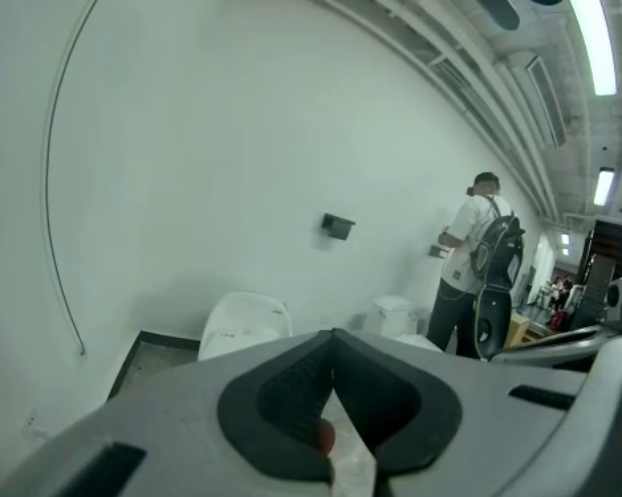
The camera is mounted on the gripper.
Q: In this photo, does the spot at pixel (349,221) lie less than 0.95m from the point the shot was taken from? Yes or no?
A: no
Q: For this image, determine the depth of the spot at pixel (336,105).
A: around 1.07m
Q: The spot at pixel (452,145) is how far from the camera?
A: around 1.48m
Q: Please report the distance between the lens and the spot at pixel (382,320).
A: around 1.25m
Q: From this vantage point, how far off is the spot at pixel (259,257)?
A: around 1.19m
Q: Of the spot at pixel (338,321) and the spot at pixel (311,74), is the latter farther from the camera? Yes or no?
A: no
Q: What's the 3D distance the spot at pixel (336,105) to the spot at pixel (338,321)?
A: around 1.54m
